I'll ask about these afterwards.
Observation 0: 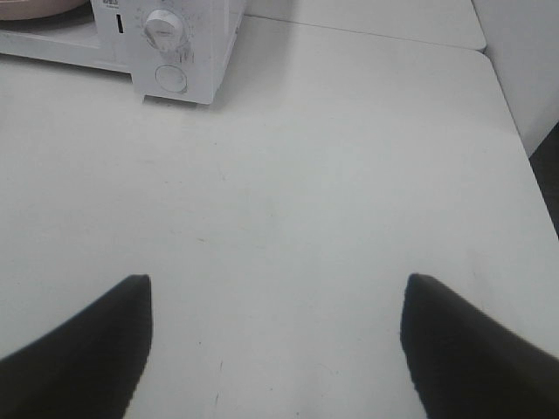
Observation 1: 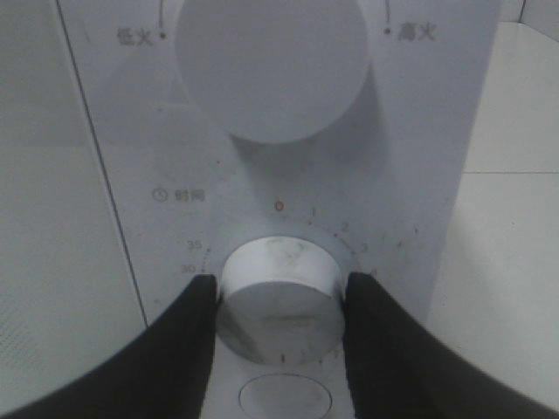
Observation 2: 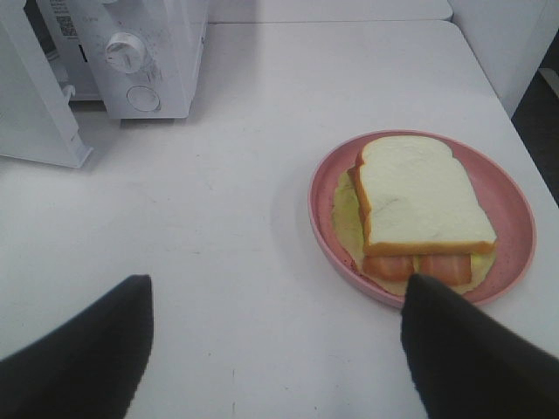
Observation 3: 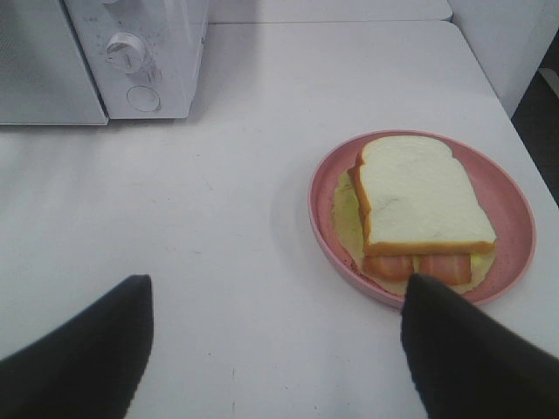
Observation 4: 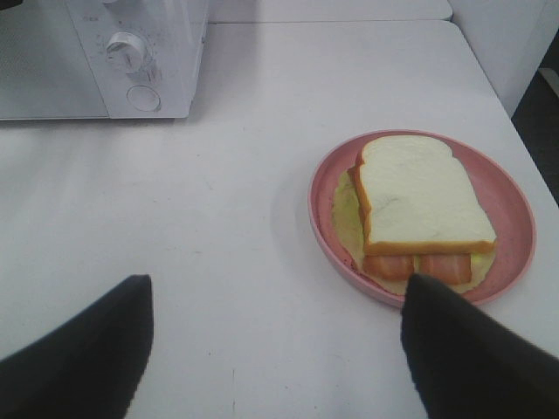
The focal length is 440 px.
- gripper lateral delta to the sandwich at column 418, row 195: Right by 13.1 cm
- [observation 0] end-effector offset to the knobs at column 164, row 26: Left by 10.4 cm; up by 7.1 cm; forward by 35.8 cm
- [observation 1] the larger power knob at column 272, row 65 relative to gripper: Left by 0.2 cm; up by 6.5 cm; back by 1.4 cm
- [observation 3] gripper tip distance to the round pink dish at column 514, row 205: 37.7 cm
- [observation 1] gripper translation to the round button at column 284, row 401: Right by 0.2 cm; down by 6.2 cm; forward by 2.7 cm
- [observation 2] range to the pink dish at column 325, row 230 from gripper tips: 29.9 cm
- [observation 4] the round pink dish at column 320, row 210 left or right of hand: Right
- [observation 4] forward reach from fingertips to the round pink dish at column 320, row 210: 29.2 cm
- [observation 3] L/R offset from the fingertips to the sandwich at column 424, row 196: Right by 13.5 cm
